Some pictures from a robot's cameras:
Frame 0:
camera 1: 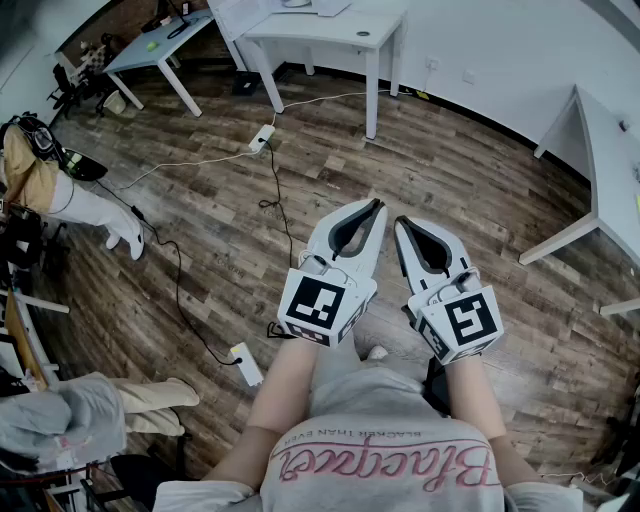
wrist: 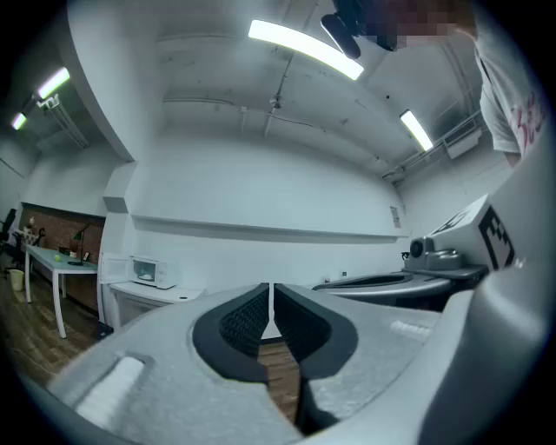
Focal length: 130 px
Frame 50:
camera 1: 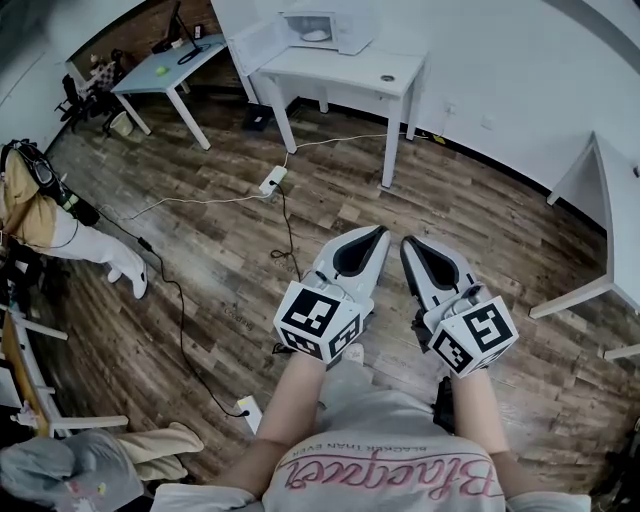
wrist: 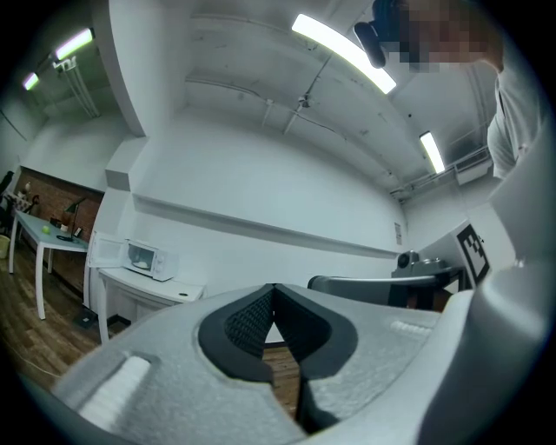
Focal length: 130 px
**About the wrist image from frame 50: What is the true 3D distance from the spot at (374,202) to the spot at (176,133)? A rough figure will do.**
The spot at (374,202) and the spot at (176,133) are 3.7 meters apart.

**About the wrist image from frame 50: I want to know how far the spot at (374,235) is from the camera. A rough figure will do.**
From the lens, the spot at (374,235) is about 2.2 meters away.

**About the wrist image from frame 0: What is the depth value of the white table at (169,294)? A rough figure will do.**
The estimated depth of the white table at (169,294) from the camera is 0.8 meters.

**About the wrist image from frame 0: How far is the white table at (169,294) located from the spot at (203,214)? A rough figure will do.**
The direct distance between the white table at (169,294) and the spot at (203,214) works out to 0.9 meters.

